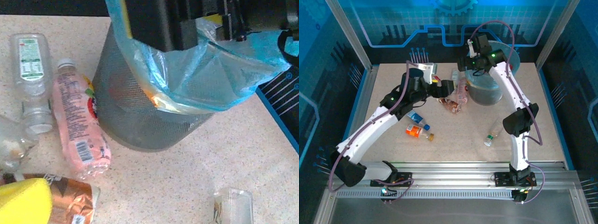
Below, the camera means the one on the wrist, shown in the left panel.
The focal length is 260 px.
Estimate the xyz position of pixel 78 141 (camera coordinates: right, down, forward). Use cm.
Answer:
(-10.1, 4.2, 39.1)

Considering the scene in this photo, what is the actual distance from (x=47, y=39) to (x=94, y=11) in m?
0.139

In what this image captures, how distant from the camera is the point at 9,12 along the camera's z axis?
0.527m

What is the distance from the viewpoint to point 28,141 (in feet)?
1.200

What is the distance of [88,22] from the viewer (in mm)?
612

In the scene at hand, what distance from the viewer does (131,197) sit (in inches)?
17.32

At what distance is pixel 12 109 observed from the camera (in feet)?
1.436

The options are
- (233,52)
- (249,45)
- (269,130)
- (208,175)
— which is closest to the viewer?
(233,52)

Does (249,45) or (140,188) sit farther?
(140,188)

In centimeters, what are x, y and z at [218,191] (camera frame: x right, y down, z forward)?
(13.1, 15.1, 50.2)

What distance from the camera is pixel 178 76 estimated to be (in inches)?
11.10

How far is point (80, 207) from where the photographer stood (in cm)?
34.3

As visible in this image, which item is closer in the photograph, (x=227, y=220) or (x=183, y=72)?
(x=183, y=72)

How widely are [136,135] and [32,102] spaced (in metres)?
0.168

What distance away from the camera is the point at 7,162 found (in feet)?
1.181

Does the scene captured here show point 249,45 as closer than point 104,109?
Yes

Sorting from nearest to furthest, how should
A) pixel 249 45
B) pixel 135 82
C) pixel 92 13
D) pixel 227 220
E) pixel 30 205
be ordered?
1. pixel 30 205
2. pixel 249 45
3. pixel 135 82
4. pixel 227 220
5. pixel 92 13

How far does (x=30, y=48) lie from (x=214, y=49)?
12.29 inches

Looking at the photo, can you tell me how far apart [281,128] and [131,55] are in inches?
23.25

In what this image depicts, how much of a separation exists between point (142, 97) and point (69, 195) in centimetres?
15.6

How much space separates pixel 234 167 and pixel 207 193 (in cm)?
10.3

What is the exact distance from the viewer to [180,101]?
0.995 ft

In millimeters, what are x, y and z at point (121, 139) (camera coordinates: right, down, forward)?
(-47, 46, 467)
